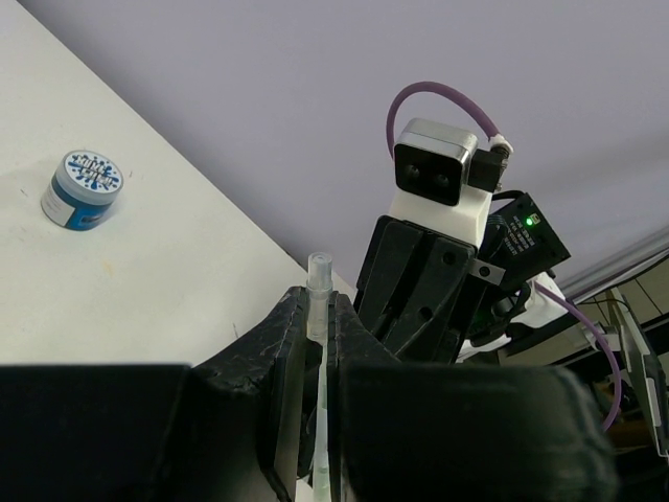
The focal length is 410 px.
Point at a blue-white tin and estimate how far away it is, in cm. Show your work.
Position in the image: (87, 182)
Endpoints: (62, 225), (102, 155)
Span in the image = √((102 − 62)² + (225 − 155)²) = 81 px
Actual span ≈ 9.1 cm
Depth = focal length × actual span / span in the image = 410 × 9.1 / 81 = 46.1 cm
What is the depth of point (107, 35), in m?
0.659
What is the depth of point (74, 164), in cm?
44.0
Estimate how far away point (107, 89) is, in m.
0.655
